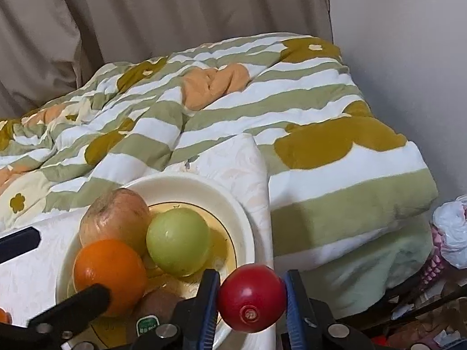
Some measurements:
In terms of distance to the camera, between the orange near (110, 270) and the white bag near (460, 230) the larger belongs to the white bag.
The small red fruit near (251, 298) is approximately 2.8 centimeters in width.
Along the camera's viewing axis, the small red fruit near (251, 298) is 10.2 centimeters out.
